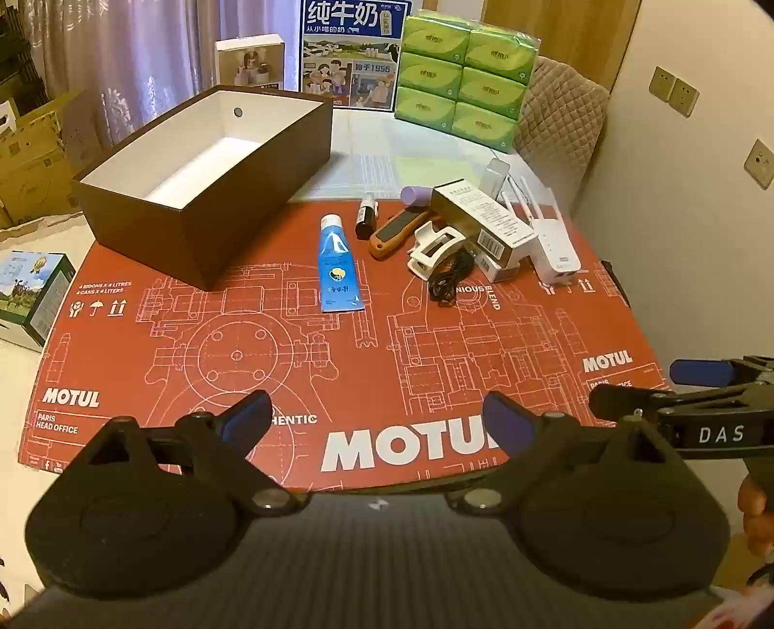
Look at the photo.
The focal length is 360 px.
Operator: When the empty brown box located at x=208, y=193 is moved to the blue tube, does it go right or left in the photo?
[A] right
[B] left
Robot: [A]
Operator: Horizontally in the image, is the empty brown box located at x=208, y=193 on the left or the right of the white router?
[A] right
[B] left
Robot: [B]
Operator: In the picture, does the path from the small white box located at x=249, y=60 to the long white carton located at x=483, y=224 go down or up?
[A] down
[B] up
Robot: [A]
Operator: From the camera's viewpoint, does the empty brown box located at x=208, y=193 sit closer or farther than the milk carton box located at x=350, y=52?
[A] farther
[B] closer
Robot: [B]
